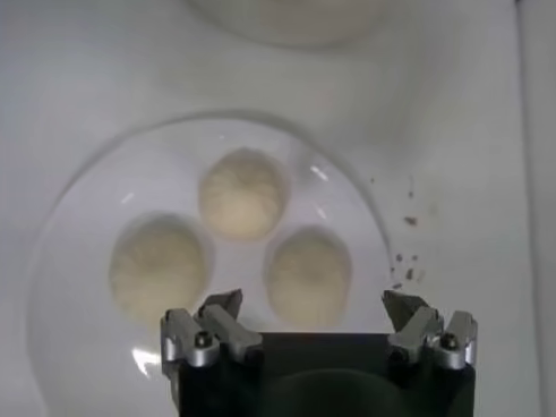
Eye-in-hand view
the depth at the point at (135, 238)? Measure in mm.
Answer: 332 mm
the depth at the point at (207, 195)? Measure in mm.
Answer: 344 mm
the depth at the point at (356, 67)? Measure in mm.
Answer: 383 mm
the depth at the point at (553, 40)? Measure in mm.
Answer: 401 mm
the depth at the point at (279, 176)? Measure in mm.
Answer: 349 mm
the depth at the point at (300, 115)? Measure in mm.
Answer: 370 mm
